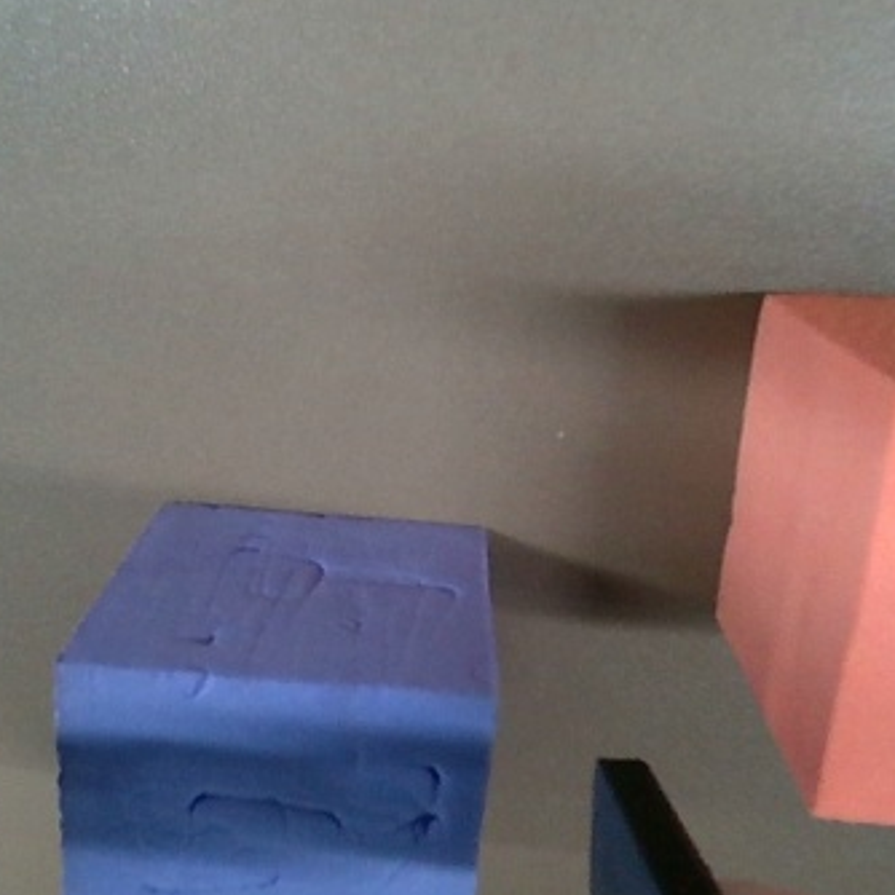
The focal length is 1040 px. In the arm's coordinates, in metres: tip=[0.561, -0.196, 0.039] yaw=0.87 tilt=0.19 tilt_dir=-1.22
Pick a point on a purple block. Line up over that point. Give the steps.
Purple block: pixel (282, 762)
Going straight down, the gripper lands at: (288, 808)
Error right in the image ≈ 0.002 m
Error up in the image ≈ 0.018 m
Image right, in the arm's axes = (cos(yaw), sin(yaw)) = (cos(0.87), sin(0.87)) = (0.645, 0.764)
Image up, in the arm's axes = (-sin(yaw), cos(yaw)) = (-0.764, 0.645)
Move = error right * image right + error up * image up = 0.002 * (0.645, 0.764) + 0.018 * (-0.764, 0.645) = (-0.012, 0.013) m
Goal = tip + move = (0.561, -0.196) + (-0.012, 0.013) = (0.549, -0.183) m
Distance to move = sqrt((-0.012)^2 + 0.013^2) = 0.018 m
Already lined up (within 0.02 m)? 0.018 < 0.02, so yes
